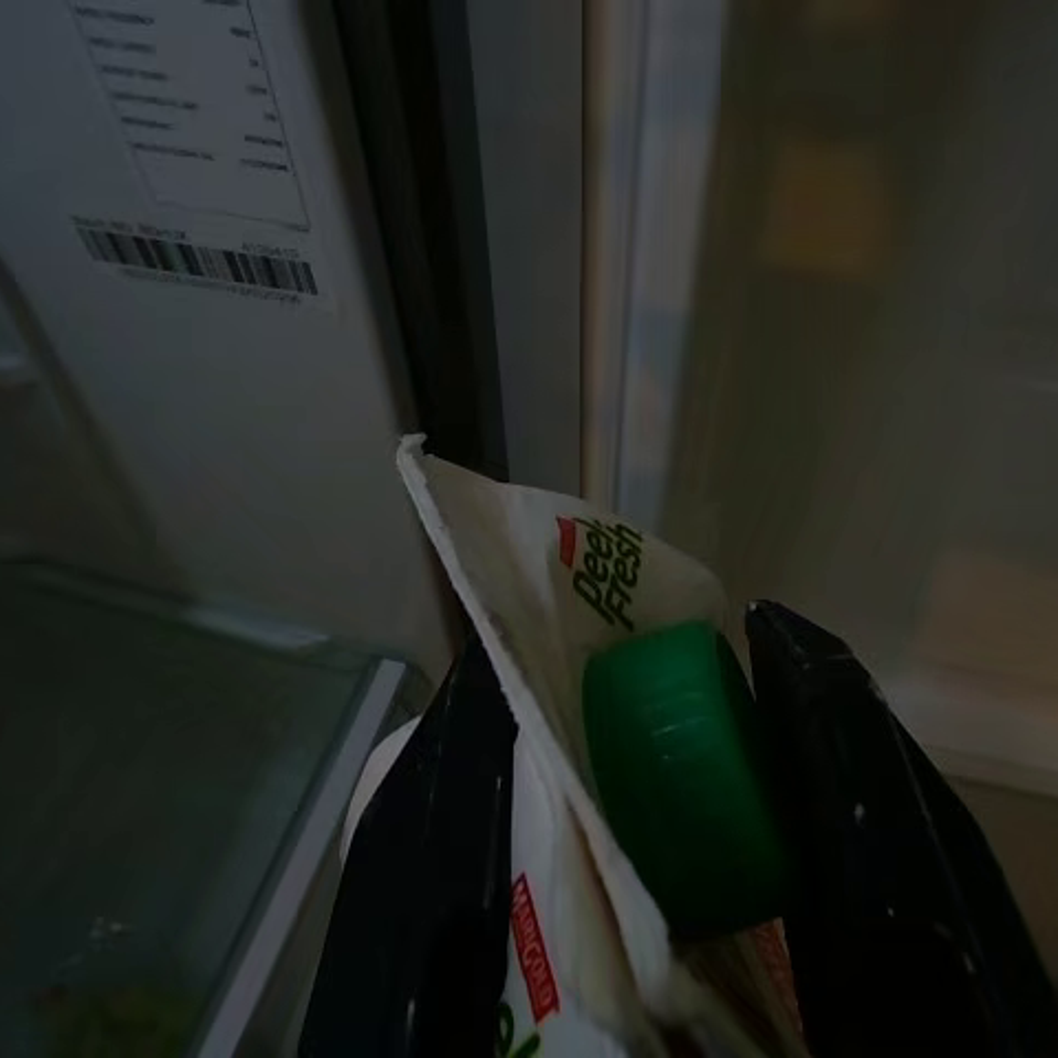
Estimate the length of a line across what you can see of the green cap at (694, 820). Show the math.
True size ≈ 2.8 cm
Edges: (644, 634), (725, 934)
Size in pixels = √((725 − 644)² + (934 − 634)²) = 311 px
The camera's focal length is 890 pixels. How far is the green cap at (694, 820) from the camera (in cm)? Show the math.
Distance from the camera = focal length × true size / size in pixels = 890 × 2.8 / 311 = 8.0 cm
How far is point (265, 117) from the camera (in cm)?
24.2
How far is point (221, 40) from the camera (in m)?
0.226
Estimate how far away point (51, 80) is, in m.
0.244
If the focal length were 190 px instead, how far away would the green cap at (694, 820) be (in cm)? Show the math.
Distance from the camera = focal length × true size / size in pixels = 190 × 2.8 / 311 = 1.7 cm
